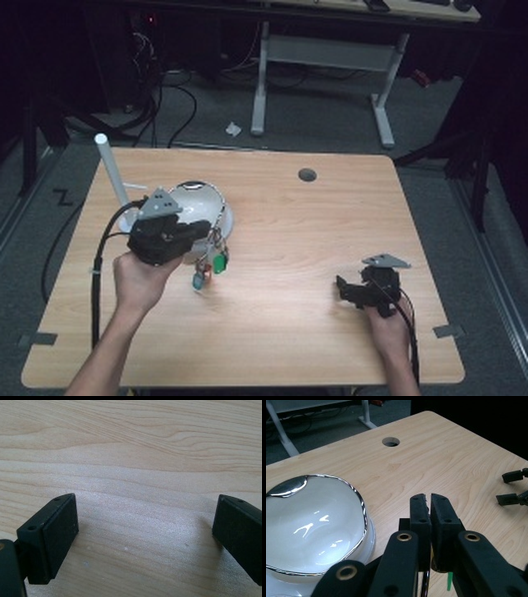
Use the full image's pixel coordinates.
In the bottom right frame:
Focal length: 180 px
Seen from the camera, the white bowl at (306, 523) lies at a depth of 276 millimeters.
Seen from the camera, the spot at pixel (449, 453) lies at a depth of 477 millimeters.
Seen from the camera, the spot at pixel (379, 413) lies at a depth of 2095 millimeters.
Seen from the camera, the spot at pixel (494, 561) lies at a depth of 56 millimeters.
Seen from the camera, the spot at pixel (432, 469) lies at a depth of 426 millimeters.
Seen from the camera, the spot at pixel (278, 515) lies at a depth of 252 millimeters.
